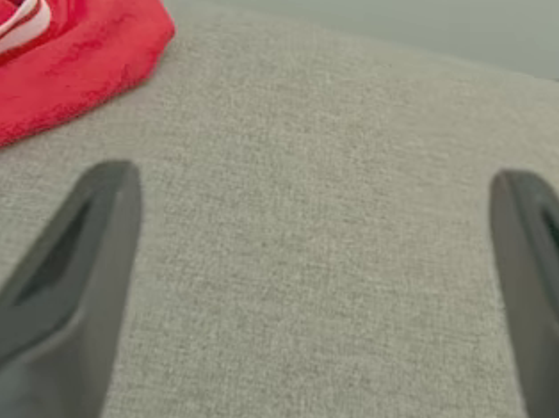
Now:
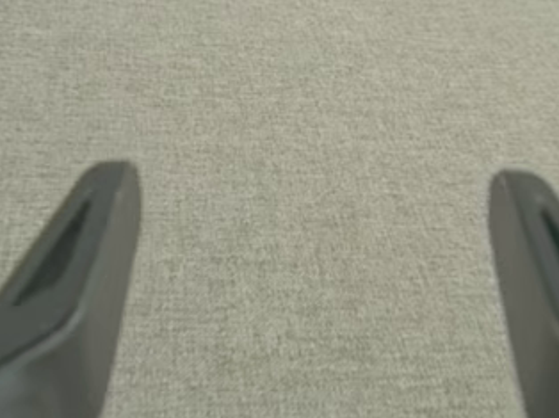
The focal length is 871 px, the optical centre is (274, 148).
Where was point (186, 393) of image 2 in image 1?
[454, 382]
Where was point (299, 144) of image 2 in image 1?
hidden
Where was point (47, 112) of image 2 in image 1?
[345, 177]
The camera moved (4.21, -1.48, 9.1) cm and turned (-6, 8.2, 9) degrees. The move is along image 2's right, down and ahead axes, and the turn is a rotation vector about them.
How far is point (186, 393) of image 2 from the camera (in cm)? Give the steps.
In image 1: (454, 382)
Lens distortion: small
Without the rotation = (454, 382) rotated by (6, -8.2, -9) degrees = (351, 263)
Shift in x = 351 − 186 = 165 px
Pixels from centre = 351 − 274 = 77 px
Depth = (focal length × move right − pixels from centre × move ahead) / shift = (871 × 4.21 − 77 × 9.1) / 165 = (3666.91 − 700.7) / 165 = 2966.21 / 165 = 18.0 cm
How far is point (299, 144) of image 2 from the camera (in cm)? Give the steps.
In image 1: hidden, so can't triangulate
Depth by eye ≈ 24.9 cm
